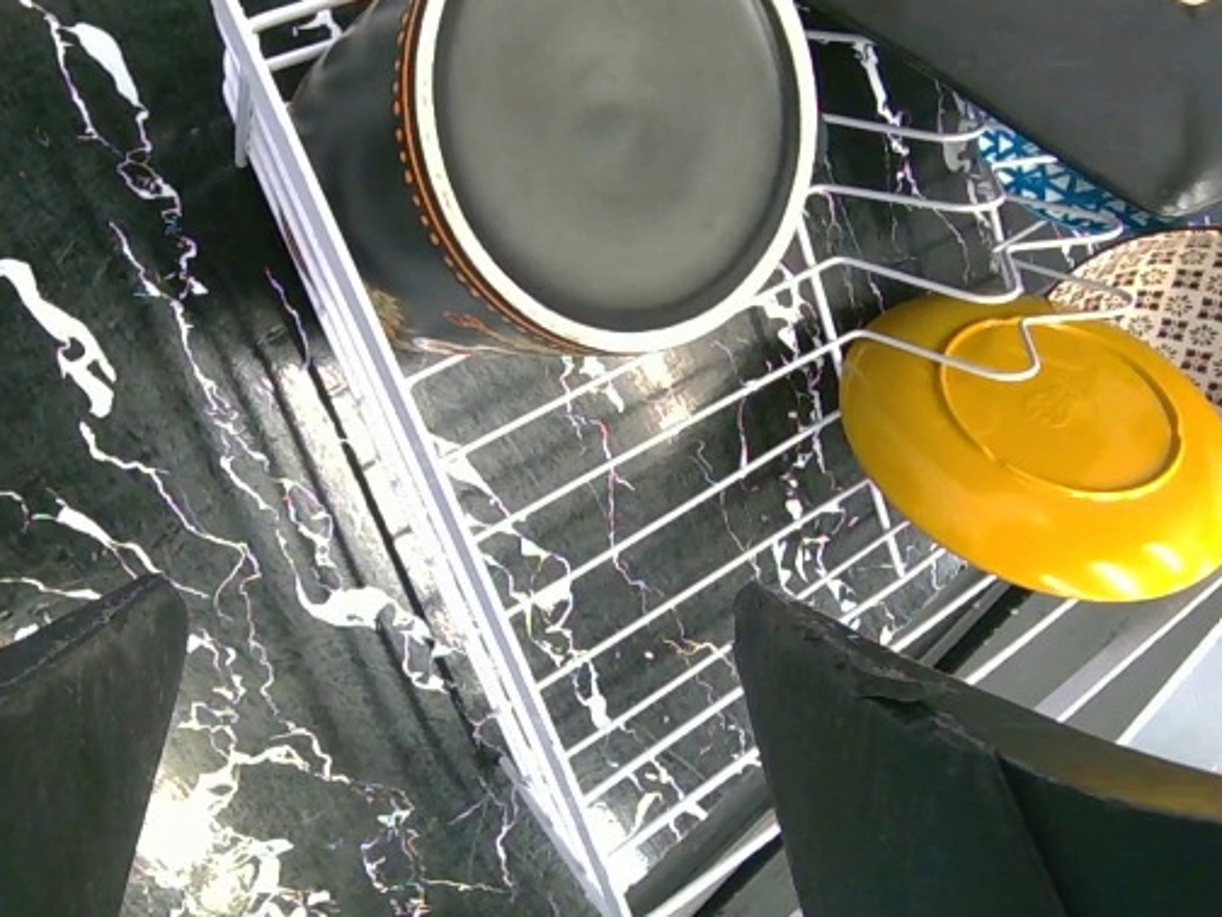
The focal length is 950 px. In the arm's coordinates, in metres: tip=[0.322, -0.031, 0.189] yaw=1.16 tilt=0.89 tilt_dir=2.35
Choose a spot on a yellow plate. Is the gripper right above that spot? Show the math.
Yellow plate: pixel (1085, 479)
Going straight down, the gripper lands at: (243, 509)
Error right in the picture ~ 0.273 m
Error up in the picture ~ 0.013 m
Picture right, in the arm's axes = (cos(yaw), sin(yaw)) = (cos(1.16), sin(1.16)) = (0.399, 0.917)
Picture up, in the arm's axes = (-sin(yaw), cos(yaw)) = (-0.917, 0.399)
Move = error right * picture right + error up * picture up = 0.273 * (0.399, 0.917) + 0.013 * (-0.917, 0.399) = (0.097, 0.256) m
New position = tip + move = (0.322, -0.031) + (0.097, 0.256) = (0.419, 0.225) m
Distance to move = sqrt(0.097**2 + 0.256**2) = 0.274 m
Lined up (within 0.02 m)? 0.274 >= 0.02, so no
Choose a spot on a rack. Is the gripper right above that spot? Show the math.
Rack: pixel (604, 721)
Going straight down, the gripper lands at: (243, 509)
Error right in the picture ~ 0.144 m
Error up in the picture ~ -0.089 m
Picture right, in the arm's axes = (cos(yaw), sin(yaw)) = (cos(1.16), sin(1.16)) = (0.399, 0.917)
Picture up, in the arm's axes = (-sin(yaw), cos(yaw)) = (-0.917, 0.399)
Move = error right * picture right + error up * picture up = 0.144 * (0.399, 0.917) + (-0.089) * (-0.917, 0.399) = (0.139, 0.097) m
New position = tip + move = (0.322, -0.031) + (0.139, 0.097) = (0.461, 0.066) m
Distance to move = sqrt(0.139**2 + 0.097**2) = 0.169 m
Lined up (within 0.02 m)? 0.169 >= 0.02, so no
